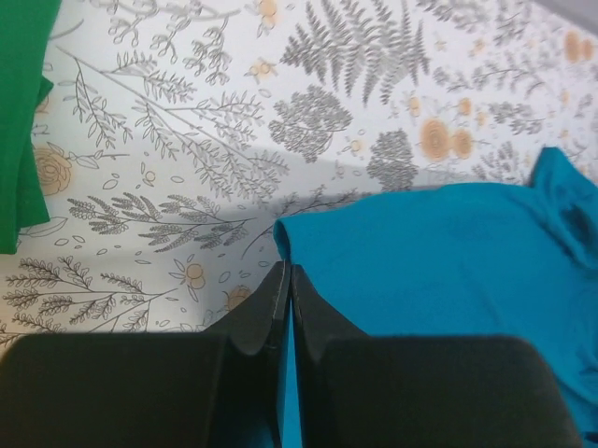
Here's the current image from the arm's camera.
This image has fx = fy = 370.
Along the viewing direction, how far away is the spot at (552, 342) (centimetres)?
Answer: 46.3 centimetres
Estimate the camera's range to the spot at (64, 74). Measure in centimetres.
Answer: 20.3 centimetres
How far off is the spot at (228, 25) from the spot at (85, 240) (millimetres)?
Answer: 168 millimetres
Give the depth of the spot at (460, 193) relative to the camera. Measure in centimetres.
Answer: 35.8 centimetres
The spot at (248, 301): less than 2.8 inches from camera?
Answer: no
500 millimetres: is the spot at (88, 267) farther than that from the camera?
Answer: no
